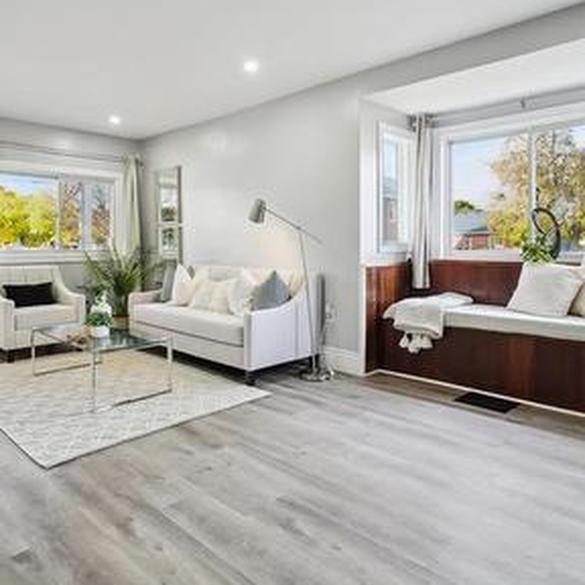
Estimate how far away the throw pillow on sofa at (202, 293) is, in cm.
506.6
